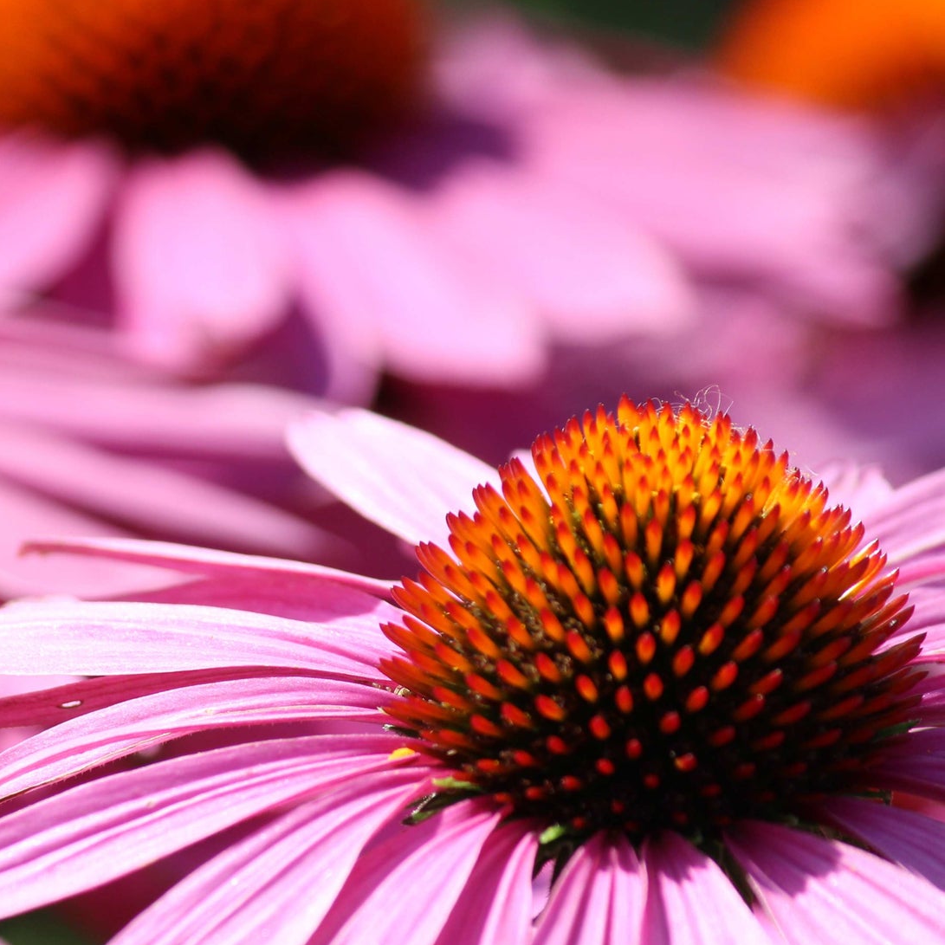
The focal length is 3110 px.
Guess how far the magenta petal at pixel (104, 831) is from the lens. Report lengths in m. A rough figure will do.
0.19 metres
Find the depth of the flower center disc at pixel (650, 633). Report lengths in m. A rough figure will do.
0.20 metres
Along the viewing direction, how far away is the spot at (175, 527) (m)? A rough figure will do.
0.26 metres
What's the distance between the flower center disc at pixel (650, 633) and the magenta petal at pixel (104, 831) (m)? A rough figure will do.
0.04 metres
